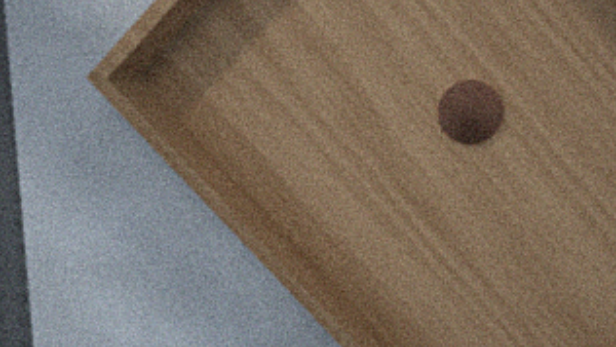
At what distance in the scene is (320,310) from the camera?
0.203 metres

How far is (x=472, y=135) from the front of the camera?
18.4cm

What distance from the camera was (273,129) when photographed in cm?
20.9

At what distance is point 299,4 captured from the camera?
0.632ft

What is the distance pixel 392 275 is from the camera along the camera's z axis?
21.1cm

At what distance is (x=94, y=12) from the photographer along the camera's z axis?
0.725ft

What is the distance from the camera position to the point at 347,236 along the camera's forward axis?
8.35 inches

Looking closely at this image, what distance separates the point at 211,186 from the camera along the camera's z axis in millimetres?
204
